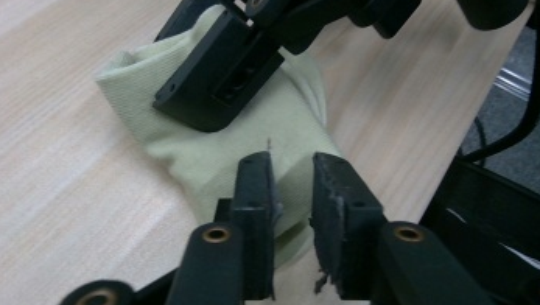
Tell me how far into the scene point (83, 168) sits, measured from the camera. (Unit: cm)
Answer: About 12.4 cm.
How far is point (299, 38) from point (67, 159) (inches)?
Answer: About 3.8 in.
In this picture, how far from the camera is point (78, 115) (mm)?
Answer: About 135 mm.
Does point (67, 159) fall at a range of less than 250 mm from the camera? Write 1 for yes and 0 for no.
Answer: 1
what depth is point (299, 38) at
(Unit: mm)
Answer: About 112 mm.
